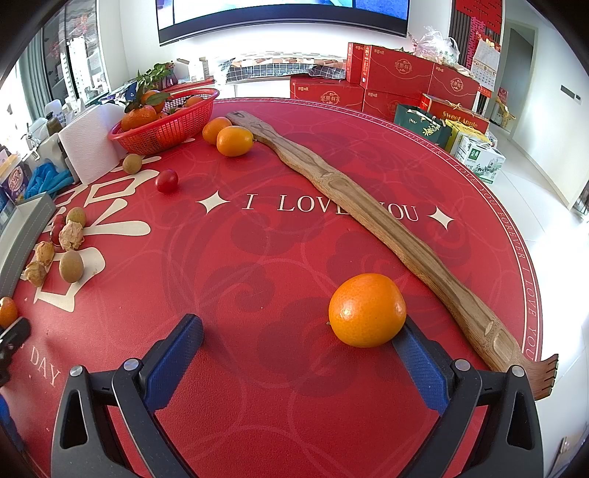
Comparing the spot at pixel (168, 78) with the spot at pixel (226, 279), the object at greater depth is the spot at pixel (168, 78).
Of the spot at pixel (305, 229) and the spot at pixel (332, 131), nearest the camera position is the spot at pixel (305, 229).
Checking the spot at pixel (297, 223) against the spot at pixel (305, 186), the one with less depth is the spot at pixel (297, 223).
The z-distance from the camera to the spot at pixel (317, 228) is 15.4 cm.
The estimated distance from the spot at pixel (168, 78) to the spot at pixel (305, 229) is 207.8 cm.
